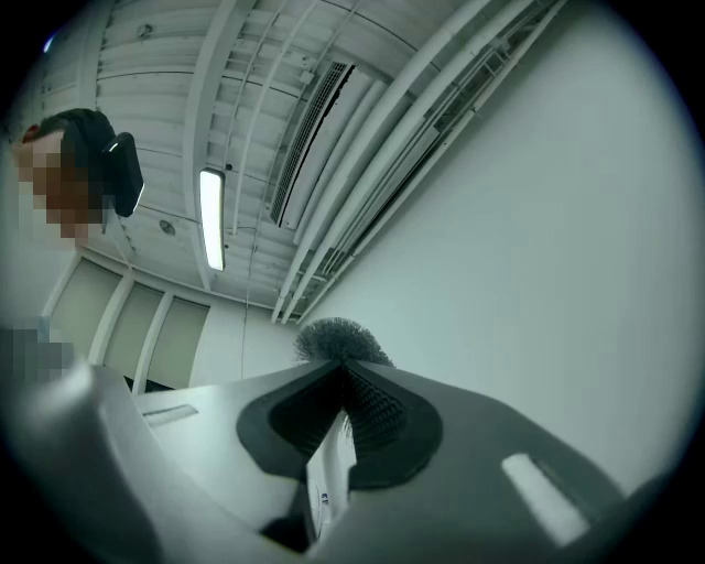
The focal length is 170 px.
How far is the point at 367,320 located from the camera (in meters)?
1.188

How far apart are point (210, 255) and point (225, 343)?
1416mm

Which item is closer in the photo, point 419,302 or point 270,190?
point 419,302

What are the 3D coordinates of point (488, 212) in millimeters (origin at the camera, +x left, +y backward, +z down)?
(-612, -588, -293)

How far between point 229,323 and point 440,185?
121.45 inches

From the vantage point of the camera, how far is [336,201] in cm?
118.2

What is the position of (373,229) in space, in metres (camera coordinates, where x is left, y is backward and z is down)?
(-0.177, -1.245, -0.370)

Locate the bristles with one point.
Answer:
[339,339]

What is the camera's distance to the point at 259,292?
2556mm

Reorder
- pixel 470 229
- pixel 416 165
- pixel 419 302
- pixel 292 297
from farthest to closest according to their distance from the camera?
pixel 292 297
pixel 416 165
pixel 419 302
pixel 470 229

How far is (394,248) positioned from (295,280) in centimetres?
141.1

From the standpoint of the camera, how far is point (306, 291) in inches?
94.88

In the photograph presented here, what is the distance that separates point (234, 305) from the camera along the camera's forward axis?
242.2 centimetres

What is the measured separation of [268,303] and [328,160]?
7.719ft

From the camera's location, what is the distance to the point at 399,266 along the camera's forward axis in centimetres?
104.8

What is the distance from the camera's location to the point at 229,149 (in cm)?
96.1

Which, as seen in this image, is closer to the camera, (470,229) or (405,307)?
(470,229)

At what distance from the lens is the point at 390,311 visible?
3.298ft
